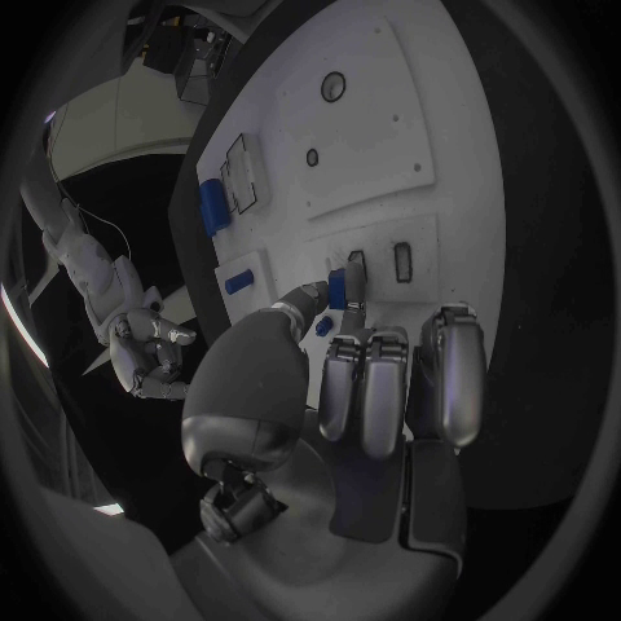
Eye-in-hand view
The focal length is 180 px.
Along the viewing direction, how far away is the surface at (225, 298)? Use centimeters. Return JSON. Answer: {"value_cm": 28.9}
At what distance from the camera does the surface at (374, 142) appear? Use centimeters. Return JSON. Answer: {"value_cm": 9.5}
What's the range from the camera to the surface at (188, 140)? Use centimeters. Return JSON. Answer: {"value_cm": 74.9}
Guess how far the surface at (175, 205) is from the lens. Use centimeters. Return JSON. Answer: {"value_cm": 37.6}
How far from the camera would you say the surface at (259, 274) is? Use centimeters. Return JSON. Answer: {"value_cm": 21.1}
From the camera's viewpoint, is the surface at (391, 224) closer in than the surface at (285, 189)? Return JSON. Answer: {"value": true}
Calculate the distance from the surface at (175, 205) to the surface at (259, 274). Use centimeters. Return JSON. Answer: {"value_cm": 42.4}
